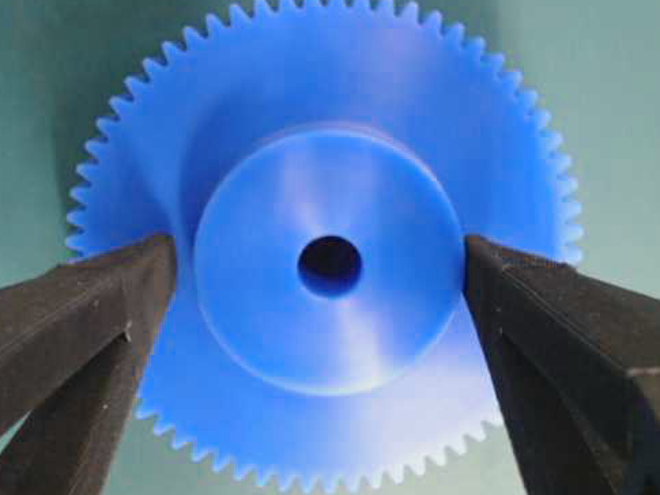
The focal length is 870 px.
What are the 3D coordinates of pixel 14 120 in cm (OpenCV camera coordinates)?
(-6.8, -2.8, 18.7)

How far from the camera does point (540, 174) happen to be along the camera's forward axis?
0.535 feet

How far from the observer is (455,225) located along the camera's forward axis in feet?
0.505

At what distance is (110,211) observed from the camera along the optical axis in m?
0.164

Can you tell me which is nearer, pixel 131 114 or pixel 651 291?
pixel 131 114

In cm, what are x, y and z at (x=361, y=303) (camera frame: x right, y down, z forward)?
(0.6, 1.0, 15.7)

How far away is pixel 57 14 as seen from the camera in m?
0.185

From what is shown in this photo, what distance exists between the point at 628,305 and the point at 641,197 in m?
0.091

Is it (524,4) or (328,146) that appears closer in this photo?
(328,146)

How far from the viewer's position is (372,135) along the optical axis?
0.494ft

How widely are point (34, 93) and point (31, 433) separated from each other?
8.4 centimetres

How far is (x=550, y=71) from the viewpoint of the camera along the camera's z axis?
196 millimetres

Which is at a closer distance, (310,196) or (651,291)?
(310,196)

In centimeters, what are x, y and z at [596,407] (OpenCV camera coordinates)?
(3.2, 1.9, 10.3)

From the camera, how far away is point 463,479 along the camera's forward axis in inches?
7.96

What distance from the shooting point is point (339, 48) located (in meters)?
0.157

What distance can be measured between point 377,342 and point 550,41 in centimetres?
8.5

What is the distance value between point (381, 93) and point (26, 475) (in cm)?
8.7

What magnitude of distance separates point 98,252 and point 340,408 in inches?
2.19

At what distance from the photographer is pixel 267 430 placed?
17.2cm
